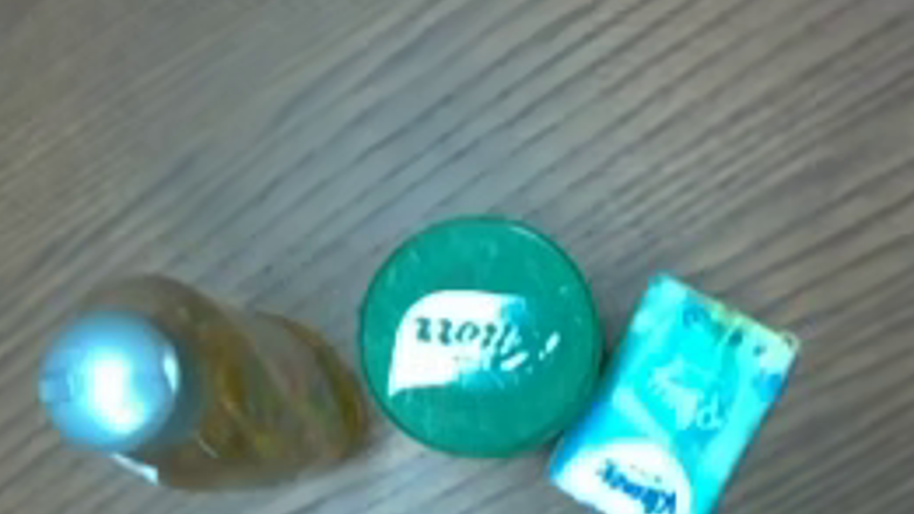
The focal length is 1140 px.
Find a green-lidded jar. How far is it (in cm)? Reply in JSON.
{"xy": [481, 326], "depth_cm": 29.7}
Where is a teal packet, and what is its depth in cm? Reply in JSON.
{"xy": [653, 449], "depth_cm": 34.7}
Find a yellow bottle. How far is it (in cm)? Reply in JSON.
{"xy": [201, 386], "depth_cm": 24.3}
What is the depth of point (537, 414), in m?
0.30
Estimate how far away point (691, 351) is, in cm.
34.5
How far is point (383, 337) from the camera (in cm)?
30.4
